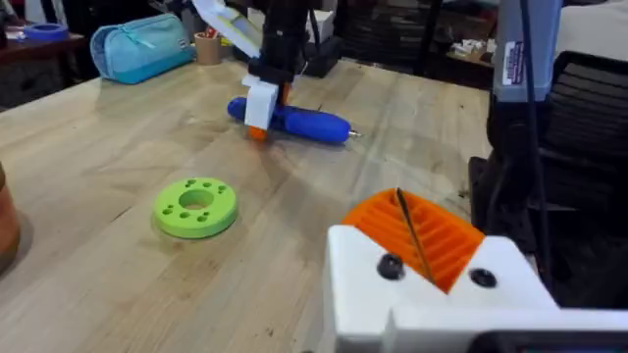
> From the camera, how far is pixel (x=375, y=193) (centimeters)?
48.9 cm.
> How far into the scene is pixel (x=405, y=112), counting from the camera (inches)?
28.8 in.
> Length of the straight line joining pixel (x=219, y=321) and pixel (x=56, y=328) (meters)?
0.127 m.
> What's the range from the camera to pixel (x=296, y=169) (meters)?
0.513 m.
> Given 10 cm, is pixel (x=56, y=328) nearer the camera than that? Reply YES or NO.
NO.
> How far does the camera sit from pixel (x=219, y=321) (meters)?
0.307 m.
